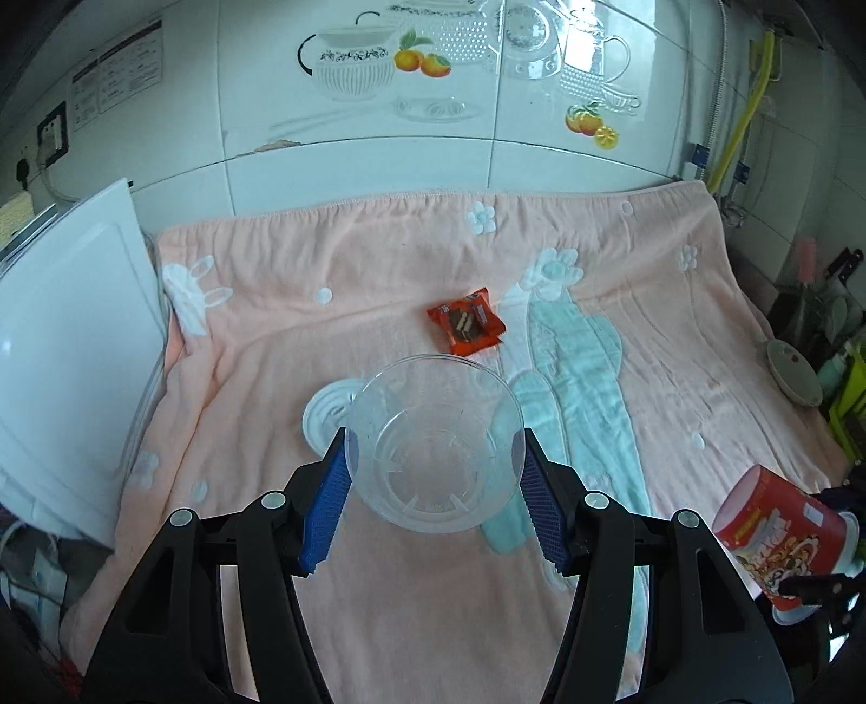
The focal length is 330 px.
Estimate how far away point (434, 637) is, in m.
0.17
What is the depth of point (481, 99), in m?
0.31
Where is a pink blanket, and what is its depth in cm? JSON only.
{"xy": [379, 623], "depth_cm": 17.6}
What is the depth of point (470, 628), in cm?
17.7
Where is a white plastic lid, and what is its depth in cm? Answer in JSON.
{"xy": [328, 415], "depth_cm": 30.4}
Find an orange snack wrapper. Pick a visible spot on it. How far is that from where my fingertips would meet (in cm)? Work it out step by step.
Where the fingertips would meet: at (435, 437), depth: about 13.1 cm
Orange snack wrapper: at (467, 326), depth: about 38.6 cm
Ahead = object depth - fingertip depth = 38.6 - 13.1 = 25.5 cm
Right of the fingertips: about 3.6 cm
Down from the fingertips: about -6.2 cm
Straight-line distance = sqrt(ahead^2 + right^2 + down^2) = sqrt(25.5^2 + 3.6^2 + (-6.2)^2) = 26.5 cm
